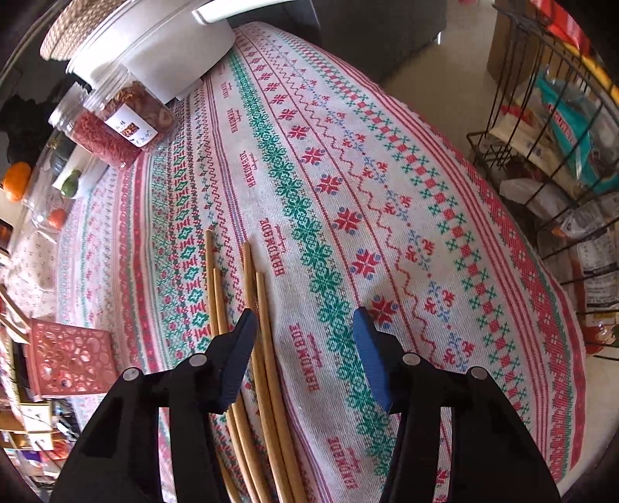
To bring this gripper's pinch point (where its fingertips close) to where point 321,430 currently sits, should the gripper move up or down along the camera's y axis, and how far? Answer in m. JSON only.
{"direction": "down", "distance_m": 0.063}

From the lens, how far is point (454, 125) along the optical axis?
463 mm

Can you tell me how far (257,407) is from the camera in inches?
4.89

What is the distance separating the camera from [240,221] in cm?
16.3

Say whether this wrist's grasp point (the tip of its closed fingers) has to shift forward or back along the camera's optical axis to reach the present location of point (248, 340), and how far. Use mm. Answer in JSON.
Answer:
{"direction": "back", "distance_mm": 24}

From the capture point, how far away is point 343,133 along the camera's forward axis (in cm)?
15.8

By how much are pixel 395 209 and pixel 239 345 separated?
11.1cm

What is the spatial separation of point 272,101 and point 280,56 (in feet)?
0.32

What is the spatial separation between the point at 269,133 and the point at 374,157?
0.09m

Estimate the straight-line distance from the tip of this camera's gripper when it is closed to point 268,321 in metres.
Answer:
0.02

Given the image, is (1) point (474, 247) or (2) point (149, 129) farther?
(2) point (149, 129)

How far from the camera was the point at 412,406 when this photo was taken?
0.169ft

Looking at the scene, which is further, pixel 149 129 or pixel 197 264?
pixel 149 129

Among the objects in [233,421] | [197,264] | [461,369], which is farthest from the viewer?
[197,264]

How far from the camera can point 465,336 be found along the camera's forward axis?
100mm

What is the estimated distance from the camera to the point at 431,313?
0.11 m

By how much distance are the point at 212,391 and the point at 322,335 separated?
73mm

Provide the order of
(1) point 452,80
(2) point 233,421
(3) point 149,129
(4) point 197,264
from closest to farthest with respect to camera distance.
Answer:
(2) point 233,421 → (4) point 197,264 → (3) point 149,129 → (1) point 452,80

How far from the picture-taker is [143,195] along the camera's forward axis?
213 mm

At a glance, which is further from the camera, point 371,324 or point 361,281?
point 361,281

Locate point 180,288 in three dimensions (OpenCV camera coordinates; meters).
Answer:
(-0.097, 0.026, 0.165)

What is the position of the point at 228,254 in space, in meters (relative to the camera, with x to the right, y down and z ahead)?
(-0.054, -0.001, 0.159)

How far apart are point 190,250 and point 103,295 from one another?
6.03 inches

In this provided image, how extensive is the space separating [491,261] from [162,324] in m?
0.23

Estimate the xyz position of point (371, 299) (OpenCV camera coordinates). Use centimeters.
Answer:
(3.5, 2.4, 12.4)

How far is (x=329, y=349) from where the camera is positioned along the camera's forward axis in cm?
12.3

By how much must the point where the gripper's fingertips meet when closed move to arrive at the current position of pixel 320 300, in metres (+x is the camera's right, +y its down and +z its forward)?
(0.007, -0.012, 0.003)
